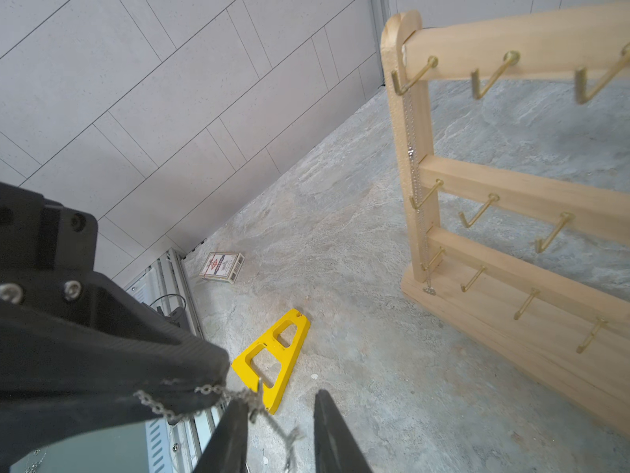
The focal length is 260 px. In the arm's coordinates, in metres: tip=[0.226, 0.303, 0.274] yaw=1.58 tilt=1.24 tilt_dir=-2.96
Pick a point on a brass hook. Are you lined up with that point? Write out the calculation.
Brass hook: at (583, 95)
Going straight down, the gripper lands: below the picture
Error right in the picture ≈ 0.145 m
Error up in the picture ≈ 0.099 m
Picture right, in the arm's axes = (cos(yaw), sin(yaw)) = (cos(1.58), sin(1.58)) = (-0.009, 1.000)
Picture up, in the arm's axes = (-sin(yaw), cos(yaw)) = (-1.000, -0.009)
Move = error right × picture right + error up × picture up = 0.145 × (-0.009, 1.000) + 0.099 × (-1.000, -0.009) = (-0.100, 0.144) m
New position = tip + move = (0.226, 0.303) + (-0.100, 0.144) = (0.126, 0.447) m
Length of the move = √((-0.100)² + 0.144²) = 0.175 m
Lined up (within 0.02 m)? 0.175 ≥ 0.02, so no
